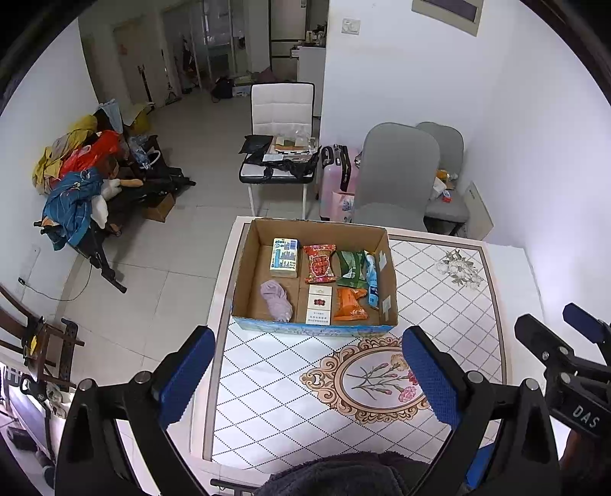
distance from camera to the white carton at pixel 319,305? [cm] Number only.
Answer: 54.8
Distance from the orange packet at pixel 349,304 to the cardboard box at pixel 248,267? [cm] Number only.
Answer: 25.2
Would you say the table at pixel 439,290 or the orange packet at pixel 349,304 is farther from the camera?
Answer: table
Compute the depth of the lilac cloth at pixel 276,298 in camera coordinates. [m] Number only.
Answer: 0.516
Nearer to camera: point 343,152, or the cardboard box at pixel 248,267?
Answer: cardboard box at pixel 248,267
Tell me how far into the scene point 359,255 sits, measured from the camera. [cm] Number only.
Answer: 60.3
